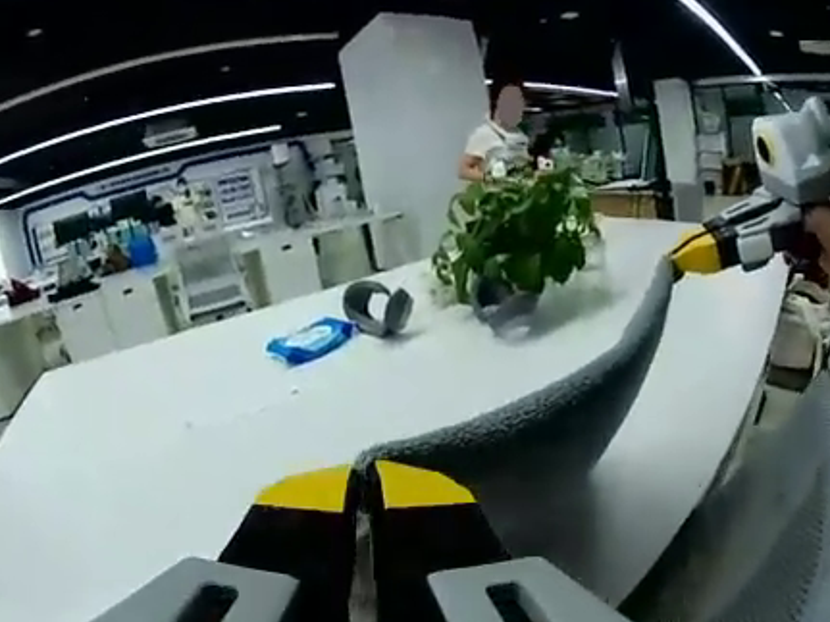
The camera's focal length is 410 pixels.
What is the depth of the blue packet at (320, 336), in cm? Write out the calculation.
Physical size ≈ 18.8 cm
Opposite edges: (275, 357), (353, 323)
Apparent size = √((353 - 275)² + (357 - 323)²) = 85 px
Distance = focal length × physical size / apparent size = 410 × 18.8 / 85 = 90.7 cm
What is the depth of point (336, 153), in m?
5.35
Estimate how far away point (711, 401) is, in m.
0.40
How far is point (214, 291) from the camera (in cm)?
274.9
